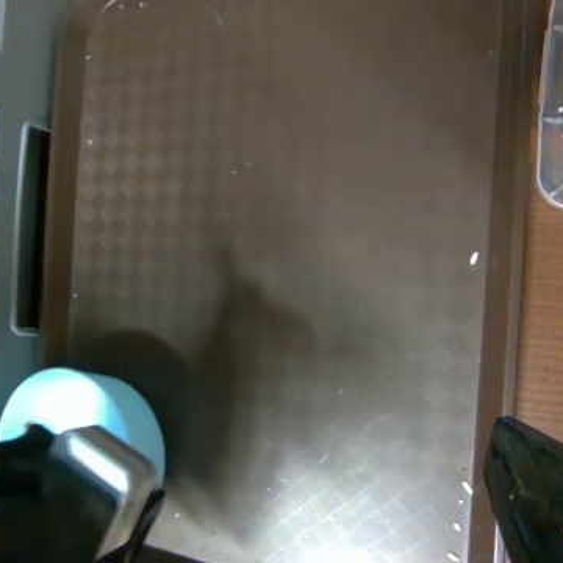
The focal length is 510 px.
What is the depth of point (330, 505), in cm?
29.2
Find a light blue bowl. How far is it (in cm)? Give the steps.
Pixel: (68, 399)
Edges: (11, 397), (161, 438)
Apparent size = √((161 - 11)² + (438 - 397)²) = 156 px
Physical size ≈ 10.5 cm
Depth = focal length × physical size / apparent size = 510 × 10.5 / 156 = 34.3 cm
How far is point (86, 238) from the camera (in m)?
0.368
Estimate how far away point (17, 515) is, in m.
0.206
